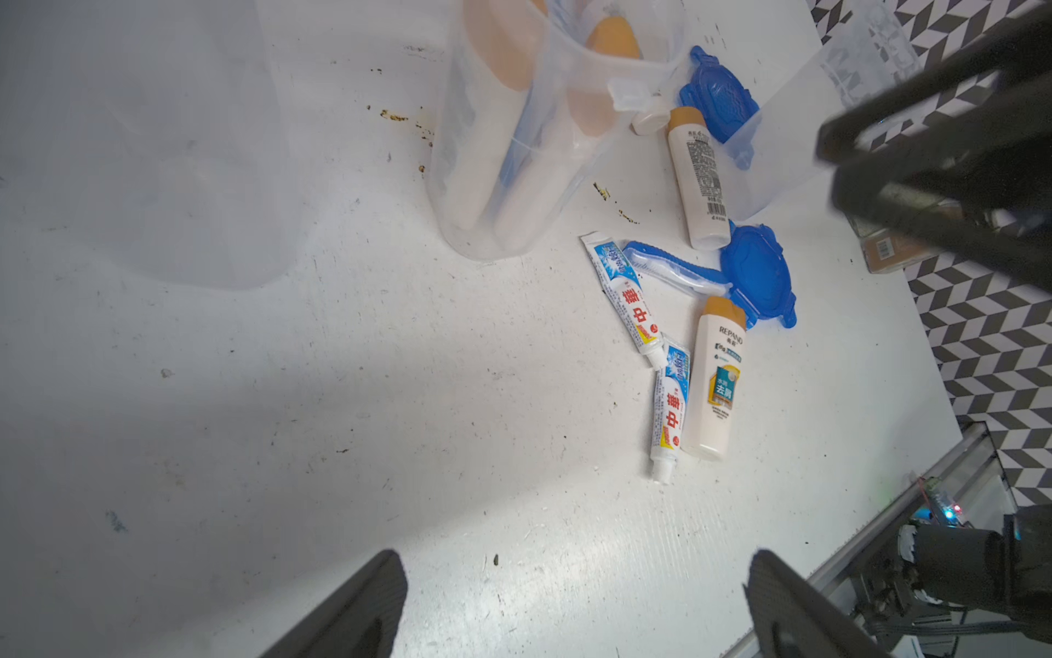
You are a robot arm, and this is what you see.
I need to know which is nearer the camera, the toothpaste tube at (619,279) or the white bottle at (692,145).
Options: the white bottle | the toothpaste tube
the toothpaste tube

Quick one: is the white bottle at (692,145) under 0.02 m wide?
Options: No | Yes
No

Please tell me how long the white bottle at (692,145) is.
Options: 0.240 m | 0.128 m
0.128 m

